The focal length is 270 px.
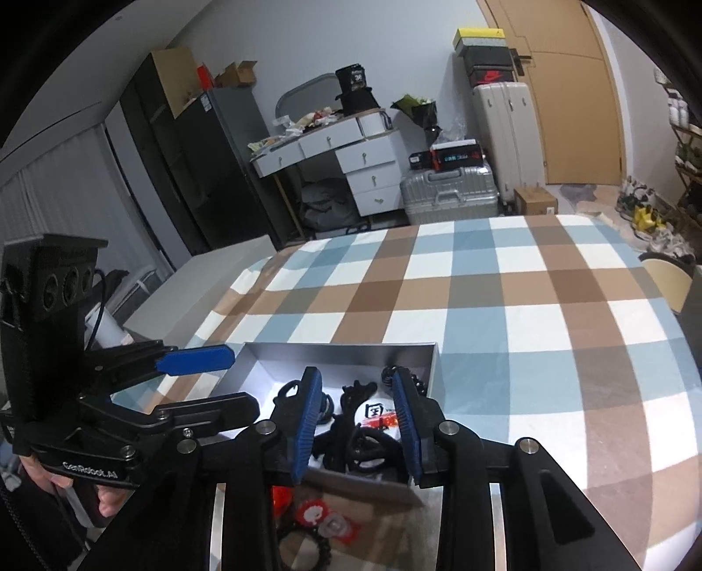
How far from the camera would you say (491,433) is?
165 millimetres

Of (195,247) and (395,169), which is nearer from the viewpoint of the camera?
(395,169)

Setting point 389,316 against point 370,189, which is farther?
point 370,189

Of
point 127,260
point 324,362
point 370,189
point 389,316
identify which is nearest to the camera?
point 324,362

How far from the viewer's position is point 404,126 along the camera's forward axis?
1517mm

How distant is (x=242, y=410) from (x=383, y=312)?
22.3 centimetres

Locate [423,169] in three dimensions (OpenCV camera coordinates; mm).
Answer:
(334, -695, 1235)

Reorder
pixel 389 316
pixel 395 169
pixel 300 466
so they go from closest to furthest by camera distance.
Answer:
pixel 300 466 → pixel 389 316 → pixel 395 169

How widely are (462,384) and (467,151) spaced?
1.19 m

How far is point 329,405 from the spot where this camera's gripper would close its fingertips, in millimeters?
109

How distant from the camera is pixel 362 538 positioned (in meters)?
0.13

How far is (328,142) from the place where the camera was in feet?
4.46

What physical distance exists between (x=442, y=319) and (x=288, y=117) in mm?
1771

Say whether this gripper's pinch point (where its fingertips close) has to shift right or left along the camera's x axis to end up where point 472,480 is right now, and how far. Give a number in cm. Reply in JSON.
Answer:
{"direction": "right", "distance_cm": 2.8}

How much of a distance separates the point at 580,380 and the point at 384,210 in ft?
5.18

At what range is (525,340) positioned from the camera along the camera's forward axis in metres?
0.21

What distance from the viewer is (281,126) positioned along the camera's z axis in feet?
4.95

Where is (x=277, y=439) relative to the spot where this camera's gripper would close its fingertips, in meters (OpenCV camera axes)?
(-0.026, 0.004, -0.057)

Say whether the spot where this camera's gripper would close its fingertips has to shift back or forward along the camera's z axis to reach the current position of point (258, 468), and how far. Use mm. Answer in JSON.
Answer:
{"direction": "back", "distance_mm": 71}

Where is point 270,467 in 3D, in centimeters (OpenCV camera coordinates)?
(-2.5, 4.5, 6.3)

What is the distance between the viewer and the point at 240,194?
1.76 meters

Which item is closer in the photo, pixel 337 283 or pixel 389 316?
pixel 389 316

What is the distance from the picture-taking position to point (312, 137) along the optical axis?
1361 mm

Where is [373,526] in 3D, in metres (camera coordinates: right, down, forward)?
(0.010, 0.150, 0.138)

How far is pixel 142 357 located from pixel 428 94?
1987mm

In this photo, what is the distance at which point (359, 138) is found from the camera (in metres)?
1.31

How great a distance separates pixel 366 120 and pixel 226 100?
3.629 ft
